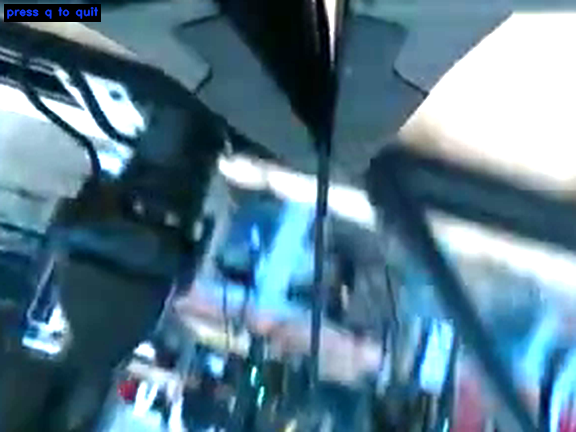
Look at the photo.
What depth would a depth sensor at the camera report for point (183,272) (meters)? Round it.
0.43 m.

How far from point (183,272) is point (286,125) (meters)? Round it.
0.35 m.

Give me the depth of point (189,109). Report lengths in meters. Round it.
0.45 m.

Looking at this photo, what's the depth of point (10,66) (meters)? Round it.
0.50 m.

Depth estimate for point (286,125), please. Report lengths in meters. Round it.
0.09 m.

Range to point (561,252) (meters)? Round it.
0.46 m.

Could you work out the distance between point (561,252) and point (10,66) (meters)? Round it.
0.42 m.

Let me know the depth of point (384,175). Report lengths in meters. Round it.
0.44 m.

